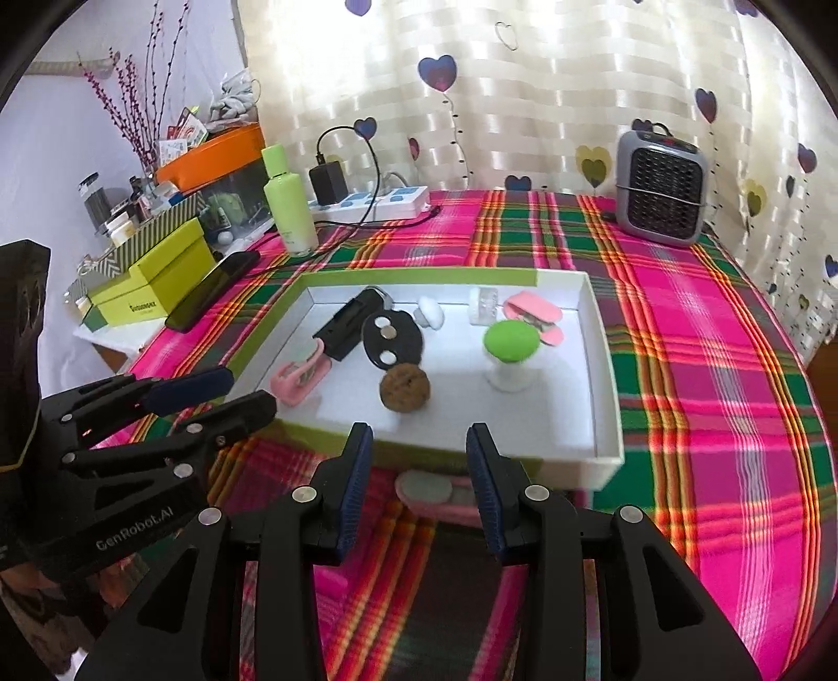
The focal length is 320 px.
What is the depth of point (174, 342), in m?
0.313
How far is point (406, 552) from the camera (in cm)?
13.4
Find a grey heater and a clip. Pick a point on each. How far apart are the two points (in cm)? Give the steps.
Grey heater: pixel (661, 171), depth ≈ 23.3 cm
Clip: pixel (295, 379), depth ≈ 20.5 cm
Offset across the image ≈ 41.0 cm
Depth offset = 23.3 − 20.5 = 2.8 cm
Distance = √(offset across the image² + depth offset²) = √(41.0² + 2.8²) = 41.1 cm
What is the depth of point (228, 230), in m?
0.537
